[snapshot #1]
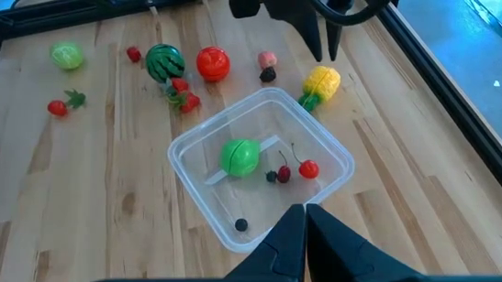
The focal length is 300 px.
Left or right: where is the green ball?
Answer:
Left.
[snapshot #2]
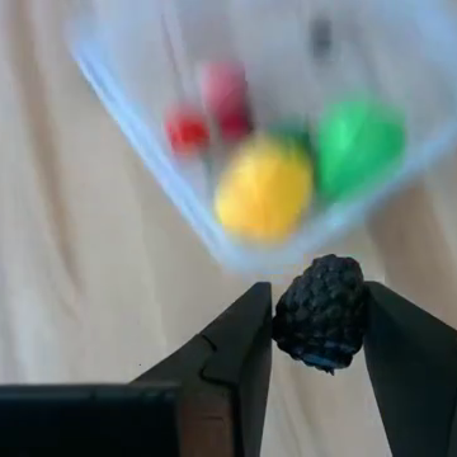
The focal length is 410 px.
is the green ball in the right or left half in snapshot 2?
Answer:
Right.
